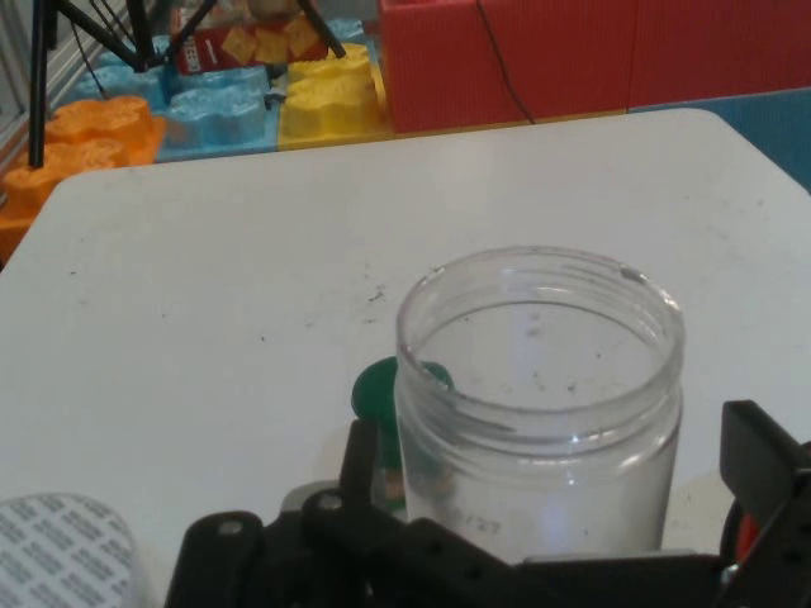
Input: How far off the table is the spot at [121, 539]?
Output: Its height is 0.116 m.
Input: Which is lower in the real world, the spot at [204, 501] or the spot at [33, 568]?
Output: It's the spot at [204, 501].
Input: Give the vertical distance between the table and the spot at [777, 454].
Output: It's 0.161 m up.
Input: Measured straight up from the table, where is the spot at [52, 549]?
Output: Its height is 0.116 m.
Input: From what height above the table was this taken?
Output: It's 0.274 m up.
